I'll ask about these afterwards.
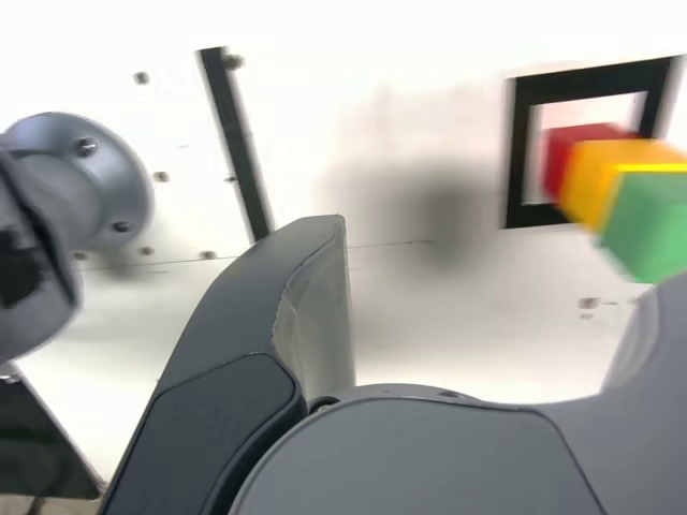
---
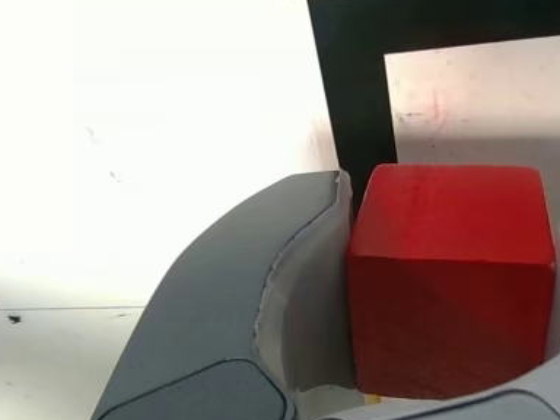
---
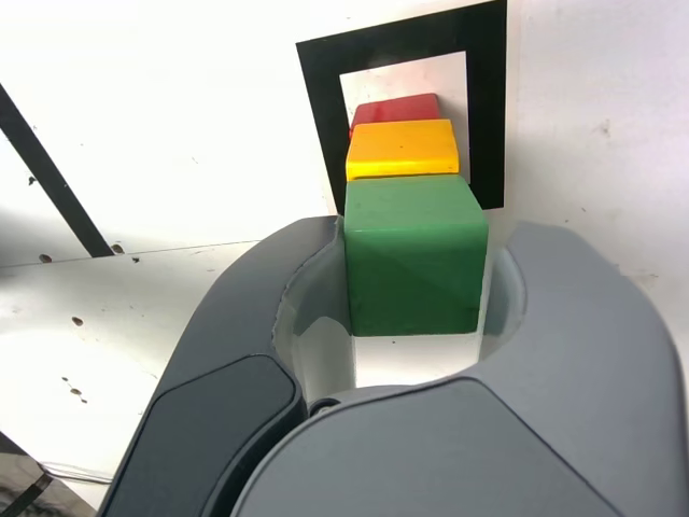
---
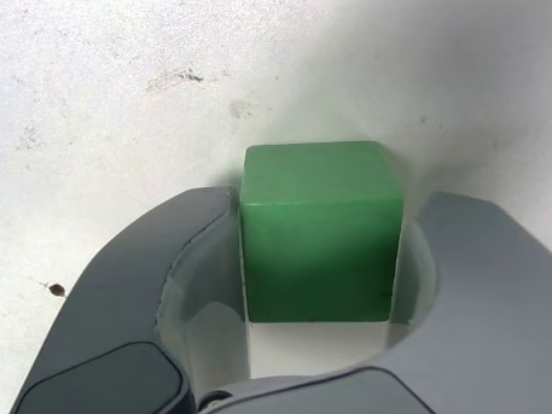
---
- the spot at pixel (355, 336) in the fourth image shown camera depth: 19.1 cm
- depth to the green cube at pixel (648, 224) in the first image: 18.1 cm
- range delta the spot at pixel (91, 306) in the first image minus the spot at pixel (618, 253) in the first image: 17.2 cm
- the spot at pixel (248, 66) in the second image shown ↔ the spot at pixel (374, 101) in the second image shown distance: 3.7 cm
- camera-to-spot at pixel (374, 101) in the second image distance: 16.2 cm
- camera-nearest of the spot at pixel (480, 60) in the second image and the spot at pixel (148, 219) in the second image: The spot at pixel (480, 60) in the second image
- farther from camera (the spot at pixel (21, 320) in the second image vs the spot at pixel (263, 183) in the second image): The spot at pixel (21, 320) in the second image
